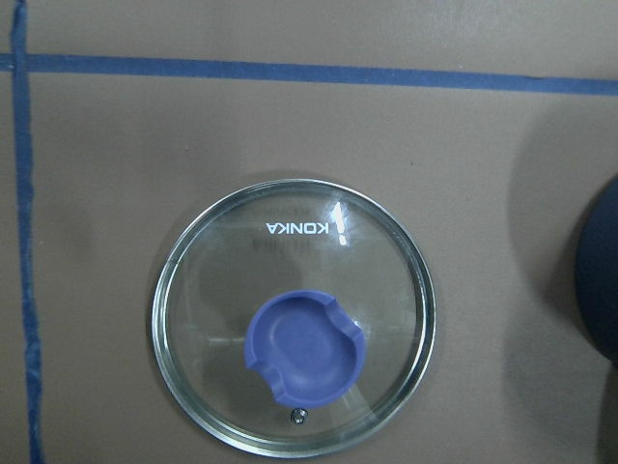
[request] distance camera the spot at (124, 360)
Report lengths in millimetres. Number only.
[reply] 272
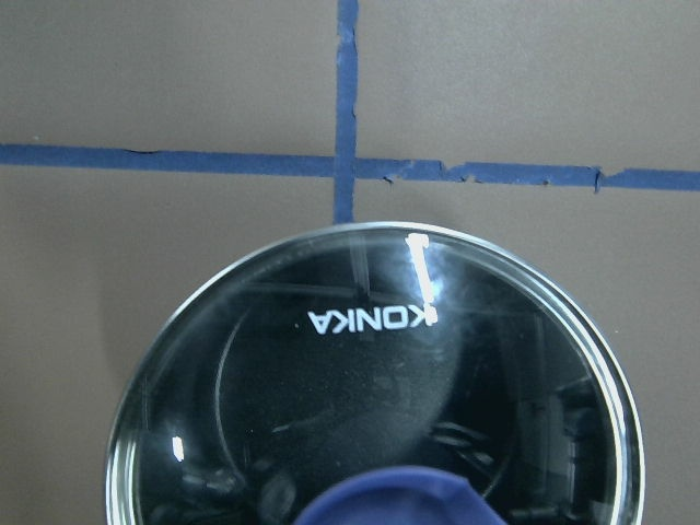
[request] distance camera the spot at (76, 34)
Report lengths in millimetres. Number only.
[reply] 239
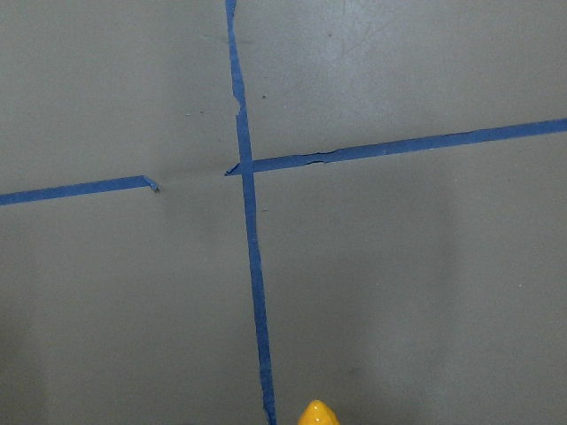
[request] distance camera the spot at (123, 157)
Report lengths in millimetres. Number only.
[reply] 356
